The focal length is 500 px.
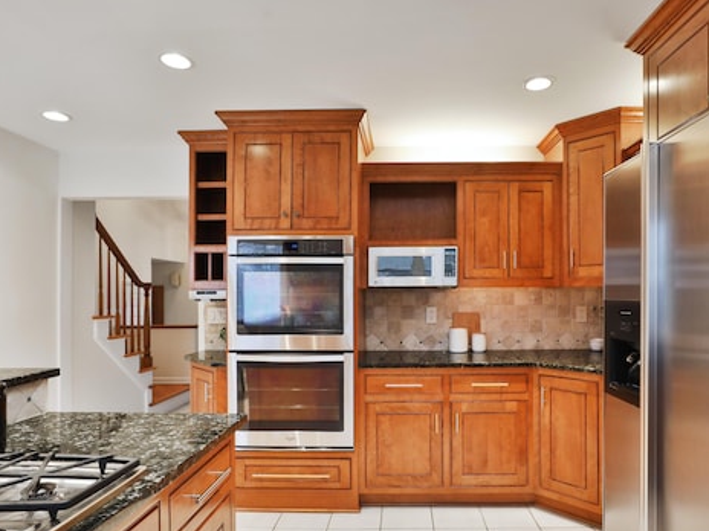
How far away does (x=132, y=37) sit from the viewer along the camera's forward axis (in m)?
2.32

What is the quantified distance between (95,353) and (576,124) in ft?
14.4

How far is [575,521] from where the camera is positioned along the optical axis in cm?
278

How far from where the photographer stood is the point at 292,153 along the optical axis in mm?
3178

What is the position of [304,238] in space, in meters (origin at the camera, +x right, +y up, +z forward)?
(-0.29, 0.16, 3.12)

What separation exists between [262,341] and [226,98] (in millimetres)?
1431

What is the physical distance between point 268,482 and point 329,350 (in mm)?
903

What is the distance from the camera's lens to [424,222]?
379cm

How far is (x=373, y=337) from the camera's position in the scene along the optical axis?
377cm

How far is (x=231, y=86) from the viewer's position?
2.80 meters

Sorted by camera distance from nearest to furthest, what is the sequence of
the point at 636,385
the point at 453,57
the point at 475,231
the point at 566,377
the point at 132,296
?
the point at 636,385, the point at 453,57, the point at 566,377, the point at 475,231, the point at 132,296

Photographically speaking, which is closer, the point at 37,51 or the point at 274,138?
the point at 37,51

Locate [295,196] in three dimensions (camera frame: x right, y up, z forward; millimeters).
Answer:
(-353, 425, 3173)

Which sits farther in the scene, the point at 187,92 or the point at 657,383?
the point at 187,92

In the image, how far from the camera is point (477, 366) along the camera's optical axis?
3.04 metres

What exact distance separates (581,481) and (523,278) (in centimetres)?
132

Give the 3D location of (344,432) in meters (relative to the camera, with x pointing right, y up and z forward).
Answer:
(-0.05, -1.03, 3.04)

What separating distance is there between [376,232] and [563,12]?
2.10m

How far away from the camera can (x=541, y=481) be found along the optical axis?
9.69ft

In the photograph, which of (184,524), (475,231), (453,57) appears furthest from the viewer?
(475,231)

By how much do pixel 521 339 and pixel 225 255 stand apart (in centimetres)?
224

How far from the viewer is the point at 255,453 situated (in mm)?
3095

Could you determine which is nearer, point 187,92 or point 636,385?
point 636,385
